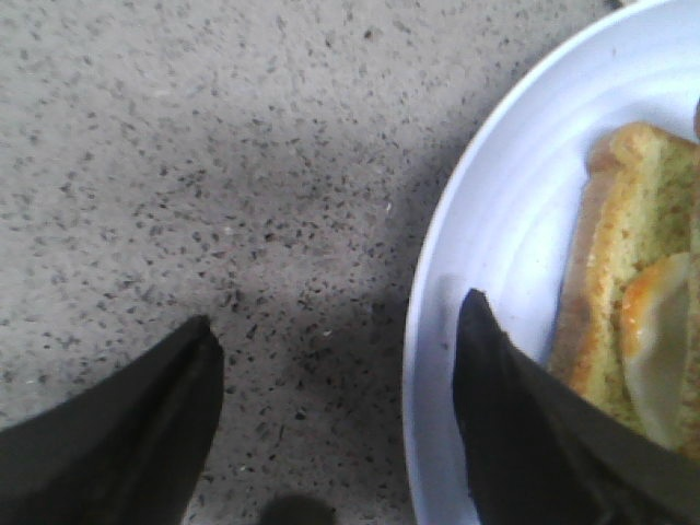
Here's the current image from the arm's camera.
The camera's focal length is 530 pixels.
**Question:** camera to point <481, 218> distance pls
(Unit: centimeters) Round it. Return JSON.
**Answer:** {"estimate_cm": 15}

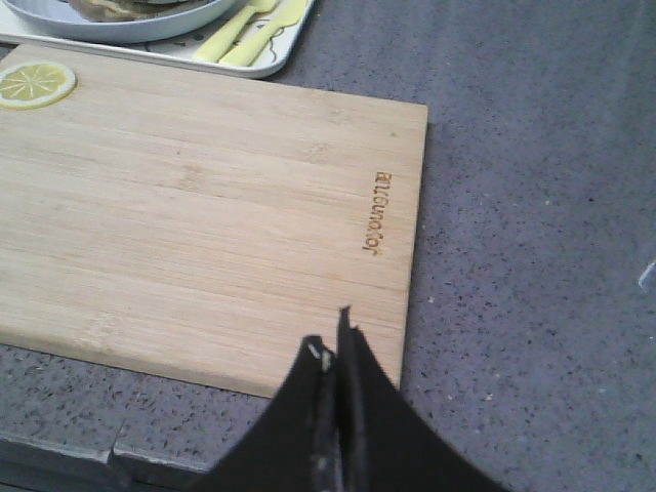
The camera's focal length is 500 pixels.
**Question:** camera to point <591, 67> distance pls
(Unit: centimeters) Round it. Return JSON.
**Answer:** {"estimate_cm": 47}

